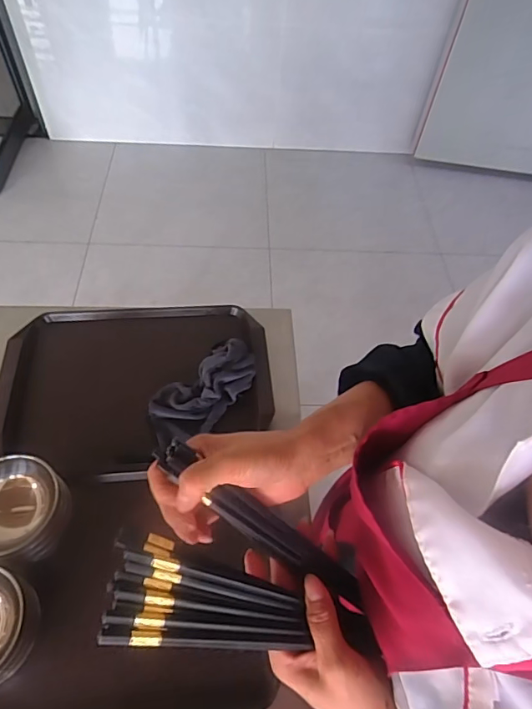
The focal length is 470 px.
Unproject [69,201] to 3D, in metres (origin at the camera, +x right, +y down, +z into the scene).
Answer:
(-0.858, -0.671, 2.050)

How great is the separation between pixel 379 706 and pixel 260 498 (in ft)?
0.547

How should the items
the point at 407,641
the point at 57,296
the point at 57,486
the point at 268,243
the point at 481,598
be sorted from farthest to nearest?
the point at 268,243, the point at 57,296, the point at 57,486, the point at 407,641, the point at 481,598

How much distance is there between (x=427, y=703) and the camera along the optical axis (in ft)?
0.901

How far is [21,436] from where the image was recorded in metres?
0.704

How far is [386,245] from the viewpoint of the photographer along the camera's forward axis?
2.304m

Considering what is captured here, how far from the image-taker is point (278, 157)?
262.5 cm

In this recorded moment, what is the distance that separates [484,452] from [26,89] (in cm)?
259.5

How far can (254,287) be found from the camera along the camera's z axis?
200.7cm

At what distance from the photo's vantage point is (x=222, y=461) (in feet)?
1.142

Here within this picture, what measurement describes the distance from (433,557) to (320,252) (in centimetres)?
203.5

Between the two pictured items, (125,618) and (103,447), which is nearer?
(125,618)

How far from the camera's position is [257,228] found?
2227 mm

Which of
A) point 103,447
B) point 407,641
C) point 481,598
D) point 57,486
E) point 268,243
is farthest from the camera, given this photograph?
point 268,243

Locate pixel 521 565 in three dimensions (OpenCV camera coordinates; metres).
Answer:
(0.118, 0.098, 0.219)

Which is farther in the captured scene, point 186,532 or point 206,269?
point 206,269

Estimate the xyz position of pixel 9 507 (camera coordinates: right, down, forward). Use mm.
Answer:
(-304, 181, 556)

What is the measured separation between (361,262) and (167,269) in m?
0.890

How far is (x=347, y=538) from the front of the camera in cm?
53.7

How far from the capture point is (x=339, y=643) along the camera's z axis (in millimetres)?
344

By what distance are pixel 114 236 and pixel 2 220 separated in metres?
0.483

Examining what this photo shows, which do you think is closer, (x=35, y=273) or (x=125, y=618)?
(x=125, y=618)

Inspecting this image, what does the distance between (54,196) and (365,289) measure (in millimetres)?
1438
